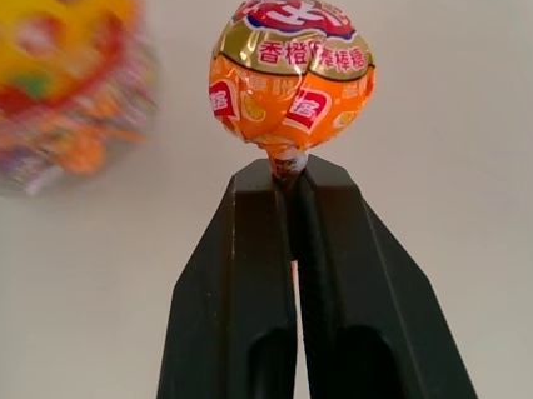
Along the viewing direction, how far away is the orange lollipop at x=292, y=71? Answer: 7.9 centimetres
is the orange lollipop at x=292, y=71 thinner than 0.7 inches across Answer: No
